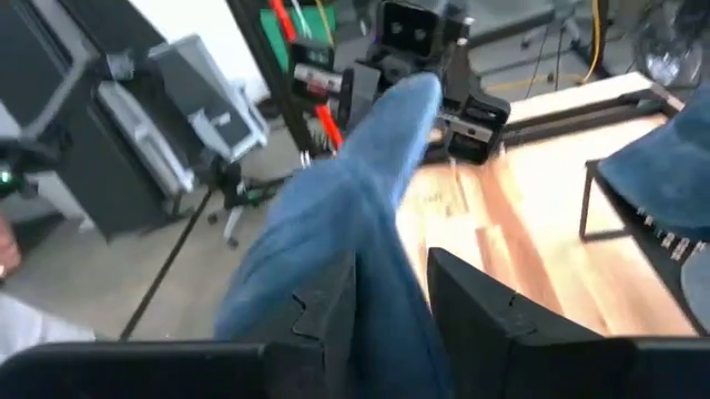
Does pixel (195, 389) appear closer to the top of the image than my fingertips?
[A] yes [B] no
B
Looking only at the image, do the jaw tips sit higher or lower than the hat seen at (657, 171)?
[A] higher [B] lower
B
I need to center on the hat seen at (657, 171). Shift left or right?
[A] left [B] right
B
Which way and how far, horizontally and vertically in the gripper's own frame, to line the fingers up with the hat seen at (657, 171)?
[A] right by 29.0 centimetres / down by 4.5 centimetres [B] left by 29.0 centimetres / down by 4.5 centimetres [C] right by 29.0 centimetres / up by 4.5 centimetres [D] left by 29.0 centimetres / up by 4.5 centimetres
A
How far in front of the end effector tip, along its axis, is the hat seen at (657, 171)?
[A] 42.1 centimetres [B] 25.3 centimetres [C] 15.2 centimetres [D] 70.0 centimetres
B
